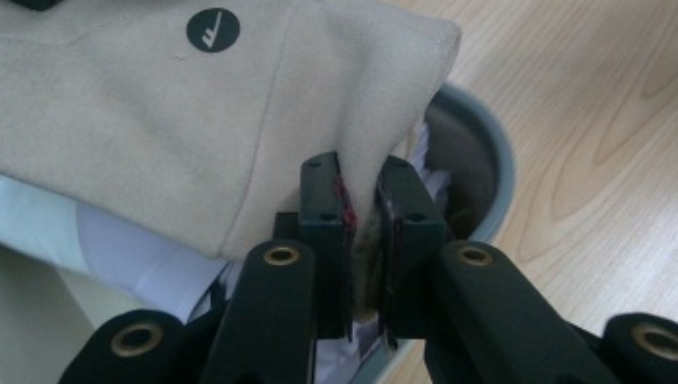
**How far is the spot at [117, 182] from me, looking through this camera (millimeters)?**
100 mm

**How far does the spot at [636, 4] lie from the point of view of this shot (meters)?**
0.260 m

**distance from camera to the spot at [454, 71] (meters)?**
0.263 m

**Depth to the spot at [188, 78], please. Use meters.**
0.116 m

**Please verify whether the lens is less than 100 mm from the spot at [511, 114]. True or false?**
false

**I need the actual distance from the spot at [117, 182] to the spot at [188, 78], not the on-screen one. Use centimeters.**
3.5 cm

